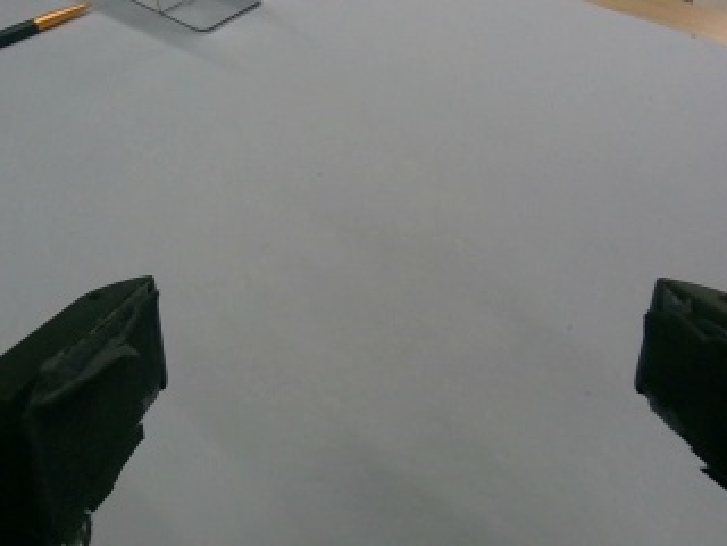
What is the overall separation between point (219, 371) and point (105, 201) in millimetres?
109

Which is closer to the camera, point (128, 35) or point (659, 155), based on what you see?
point (659, 155)

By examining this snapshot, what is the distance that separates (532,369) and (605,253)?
0.071 m

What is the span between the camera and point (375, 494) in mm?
160

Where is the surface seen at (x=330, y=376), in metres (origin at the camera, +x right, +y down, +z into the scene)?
(-0.012, 0.038, 0.183)

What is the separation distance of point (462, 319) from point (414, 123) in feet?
0.403

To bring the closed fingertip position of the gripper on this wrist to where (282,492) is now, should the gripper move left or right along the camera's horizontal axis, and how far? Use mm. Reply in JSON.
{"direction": "left", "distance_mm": 32}

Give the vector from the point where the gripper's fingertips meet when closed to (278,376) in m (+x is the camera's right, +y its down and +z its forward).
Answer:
(-0.038, 0.032, 0.069)

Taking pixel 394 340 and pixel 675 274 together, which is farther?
pixel 675 274

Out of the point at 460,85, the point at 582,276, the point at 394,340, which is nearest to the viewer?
the point at 394,340

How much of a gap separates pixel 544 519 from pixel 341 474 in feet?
0.216

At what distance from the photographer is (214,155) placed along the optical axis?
0.821 ft

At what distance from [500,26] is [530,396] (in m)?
0.265

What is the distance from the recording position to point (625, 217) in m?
0.235

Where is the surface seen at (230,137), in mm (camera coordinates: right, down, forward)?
(-70, -71, 258)

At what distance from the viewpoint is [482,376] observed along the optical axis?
18.5 centimetres

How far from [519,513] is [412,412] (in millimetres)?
46

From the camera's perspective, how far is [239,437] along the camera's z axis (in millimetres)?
169

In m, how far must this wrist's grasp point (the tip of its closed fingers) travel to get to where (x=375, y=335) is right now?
0.083

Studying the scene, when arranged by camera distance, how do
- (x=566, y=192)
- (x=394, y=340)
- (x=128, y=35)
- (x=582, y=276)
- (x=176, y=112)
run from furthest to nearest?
(x=128, y=35) > (x=176, y=112) > (x=566, y=192) > (x=582, y=276) > (x=394, y=340)

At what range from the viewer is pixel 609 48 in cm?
32.0

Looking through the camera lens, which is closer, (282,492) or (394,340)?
(282,492)

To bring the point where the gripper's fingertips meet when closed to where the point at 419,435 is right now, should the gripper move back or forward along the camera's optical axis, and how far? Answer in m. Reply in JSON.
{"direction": "forward", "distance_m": 0.059}

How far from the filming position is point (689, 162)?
25.7 cm

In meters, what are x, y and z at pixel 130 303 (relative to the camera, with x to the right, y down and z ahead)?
(-0.038, 0.005, 0.079)

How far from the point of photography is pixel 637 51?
31.8 centimetres

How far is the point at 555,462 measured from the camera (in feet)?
0.551
